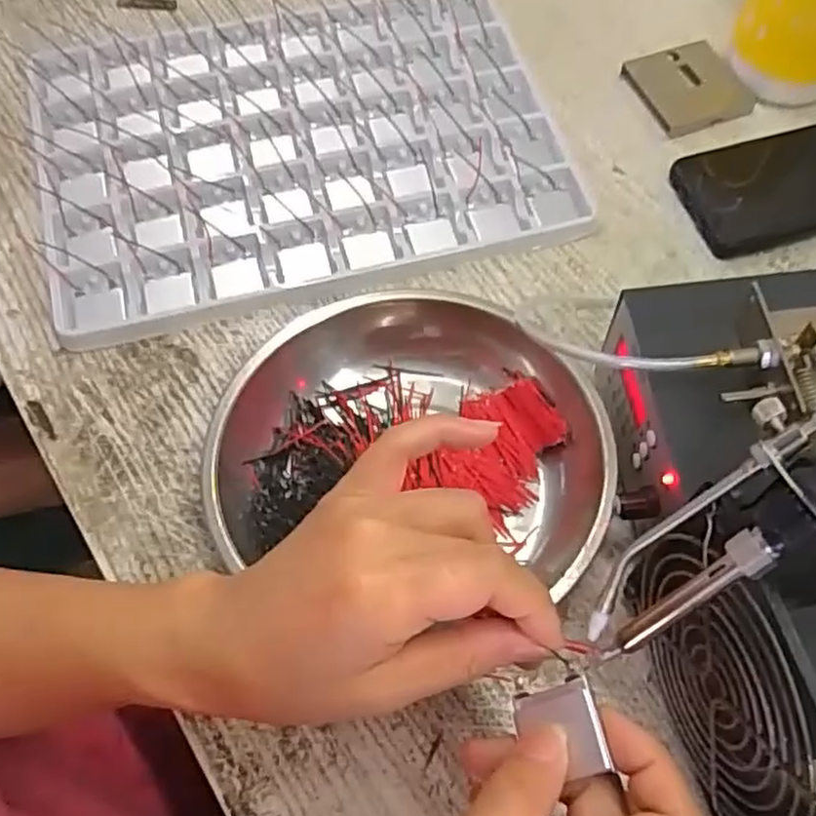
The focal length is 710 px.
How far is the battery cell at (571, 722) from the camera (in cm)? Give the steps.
Edges: (548, 687), (581, 785)
True size: about 3.3 cm
Size in pixels = sqrt((581 - 548)^2 + (785 - 687)^2) = 103 px
Depth = focal length * true size / size in pixels = 710 * 3.3 / 103 = 22.7 cm
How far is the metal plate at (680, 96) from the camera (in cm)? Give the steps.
Edges: (621, 67), (754, 105)
True size: about 9.2 cm
Size in pixels = sqrt((754 - 621)^2 + (105 - 67)^2) = 138 px
Depth = focal length * true size / size in pixels = 710 * 9.2 / 138 = 47.3 cm
